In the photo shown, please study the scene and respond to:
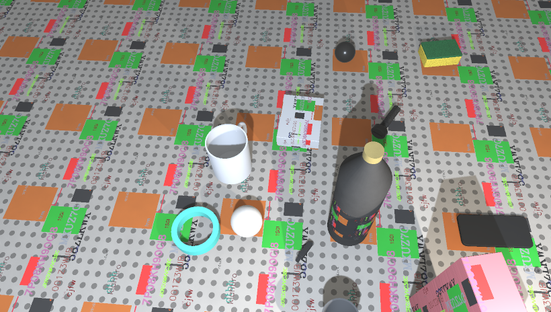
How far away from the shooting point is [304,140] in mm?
924

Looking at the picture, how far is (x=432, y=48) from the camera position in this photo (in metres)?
1.07

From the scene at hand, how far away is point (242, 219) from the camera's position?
2.610ft

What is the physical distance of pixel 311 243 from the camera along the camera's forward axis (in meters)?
0.82

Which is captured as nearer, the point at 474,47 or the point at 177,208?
the point at 177,208

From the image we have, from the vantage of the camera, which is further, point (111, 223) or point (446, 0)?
point (446, 0)

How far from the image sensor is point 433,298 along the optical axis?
64.6cm

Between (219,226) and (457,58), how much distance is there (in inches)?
30.31

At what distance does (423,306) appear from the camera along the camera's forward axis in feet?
2.28

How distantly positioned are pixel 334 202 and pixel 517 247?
0.41 meters

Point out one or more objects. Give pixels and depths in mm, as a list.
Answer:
- bottle (359,194): 627 mm
- plug (304,251): 813 mm
- bolt (385,123): 953 mm
- ball (345,52): 1052 mm

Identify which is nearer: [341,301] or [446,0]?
[341,301]

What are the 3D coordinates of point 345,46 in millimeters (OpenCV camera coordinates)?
(187, -291, 1051)

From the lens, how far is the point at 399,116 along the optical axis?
996 millimetres

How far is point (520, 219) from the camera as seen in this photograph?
2.746 ft

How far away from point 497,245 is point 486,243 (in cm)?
2.1

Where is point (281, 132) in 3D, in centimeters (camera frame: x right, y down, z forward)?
(1.3, -5.7, 93.7)

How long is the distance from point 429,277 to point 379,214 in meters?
0.16
